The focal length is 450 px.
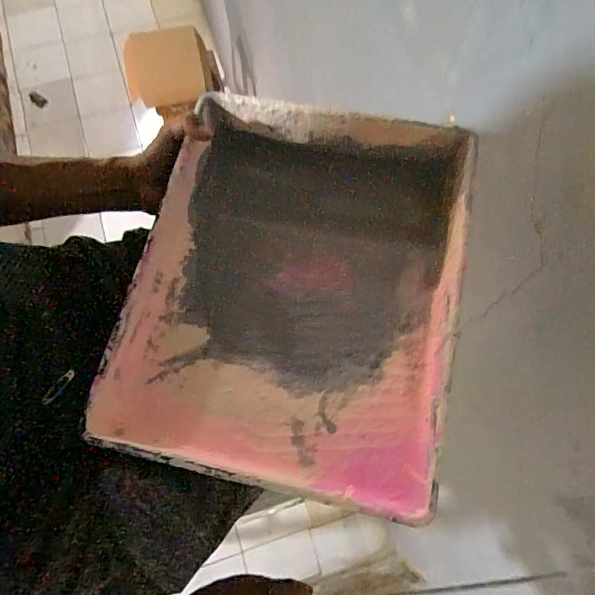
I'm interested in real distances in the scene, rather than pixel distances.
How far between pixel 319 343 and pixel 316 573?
197.0 cm

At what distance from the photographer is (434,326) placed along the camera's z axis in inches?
16.08

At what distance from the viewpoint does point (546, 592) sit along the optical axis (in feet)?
2.49

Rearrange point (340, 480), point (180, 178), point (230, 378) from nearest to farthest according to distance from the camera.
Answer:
1. point (340, 480)
2. point (230, 378)
3. point (180, 178)

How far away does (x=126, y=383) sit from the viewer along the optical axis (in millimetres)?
392

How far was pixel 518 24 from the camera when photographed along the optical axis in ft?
1.72

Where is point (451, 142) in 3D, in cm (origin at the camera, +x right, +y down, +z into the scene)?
(15.1, -15.1, 44.7)

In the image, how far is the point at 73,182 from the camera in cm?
44.9

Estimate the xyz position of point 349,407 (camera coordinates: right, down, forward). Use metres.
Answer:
(0.044, 0.094, 0.387)

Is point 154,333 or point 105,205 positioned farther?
point 105,205

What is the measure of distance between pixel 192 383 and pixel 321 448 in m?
0.12

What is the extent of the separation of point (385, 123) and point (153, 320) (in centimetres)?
29.5

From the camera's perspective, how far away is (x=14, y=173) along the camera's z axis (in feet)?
1.40

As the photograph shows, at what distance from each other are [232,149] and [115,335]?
9.11 inches

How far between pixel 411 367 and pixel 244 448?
0.520 ft

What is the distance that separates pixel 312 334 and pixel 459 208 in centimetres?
17.7

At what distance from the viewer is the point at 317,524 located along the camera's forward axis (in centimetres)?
213.7

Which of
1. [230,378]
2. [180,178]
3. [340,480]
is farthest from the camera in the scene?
[180,178]

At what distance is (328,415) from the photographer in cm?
38.5

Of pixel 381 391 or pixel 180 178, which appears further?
pixel 180 178

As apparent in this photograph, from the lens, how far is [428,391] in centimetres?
38.8

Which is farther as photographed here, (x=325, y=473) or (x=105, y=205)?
(x=105, y=205)

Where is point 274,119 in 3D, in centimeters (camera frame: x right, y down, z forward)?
(-2.4, -18.6, 47.6)
